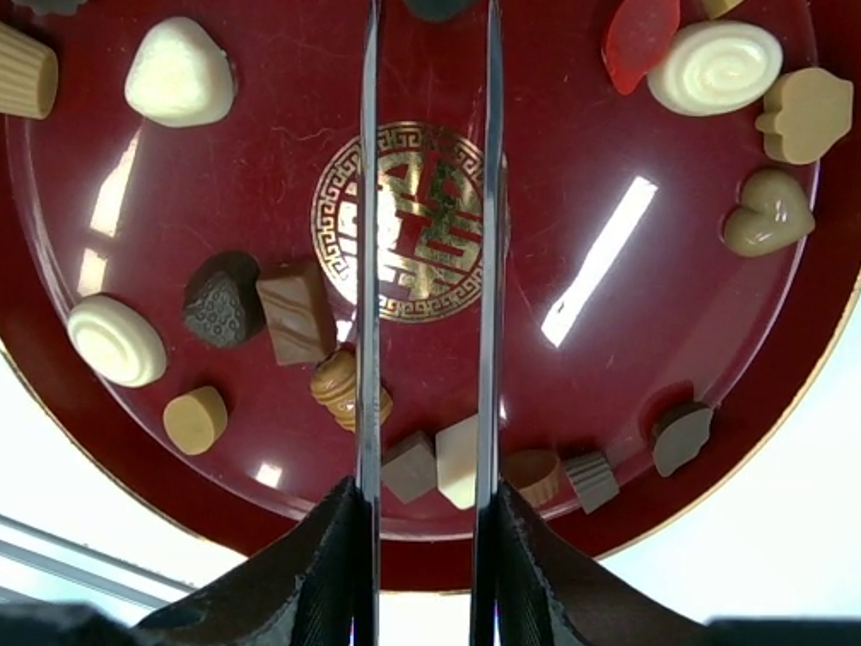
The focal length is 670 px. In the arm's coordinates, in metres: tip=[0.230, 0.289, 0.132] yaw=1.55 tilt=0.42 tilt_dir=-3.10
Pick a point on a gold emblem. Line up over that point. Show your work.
Gold emblem: pixel (429, 166)
Spot straight below the gripper: (439, 323)
Gap right in the image: about -0.004 m
Gap up in the image: about 0.056 m
Image right, in the arm's axes = (cos(yaw), sin(yaw)) = (cos(1.55), sin(1.55)) = (0.021, 1.000)
Image up, in the arm's axes = (-sin(yaw), cos(yaw)) = (-1.000, 0.021)
Move = gap right * image right + gap up * image up = -0.004 * (0.021, 1.000) + 0.056 * (-1.000, 0.021) = (-0.056, -0.003) m
Target = tip + move = (0.230, 0.289) + (-0.056, -0.003) = (0.174, 0.286) m
Length of the move = sqrt((-0.056)^2 + (-0.003)^2) = 0.056 m
Lined up before moving (within 0.02 m)? 0.056 >= 0.02, so no
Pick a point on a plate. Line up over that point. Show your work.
Plate: pixel (634, 317)
Spot straight below the gripper: (439, 323)
Gap right in the image: about 0.073 m
Gap up in the image: about 0.003 m
Image right, in the arm's axes = (cos(yaw), sin(yaw)) = (cos(1.55), sin(1.55)) = (0.021, 1.000)
Image up, in the arm's axes = (-sin(yaw), cos(yaw)) = (-1.000, 0.021)
Move = gap right * image right + gap up * image up = 0.073 * (0.021, 1.000) + 0.003 * (-1.000, 0.021) = (-0.001, 0.073) m
Target = tip + move = (0.230, 0.289) + (-0.001, 0.073) = (0.229, 0.362) m
Length of the move = sqrt((-0.001)^2 + 0.073^2) = 0.073 m
Lined up before moving (within 0.02 m)? 0.073 >= 0.02, so no
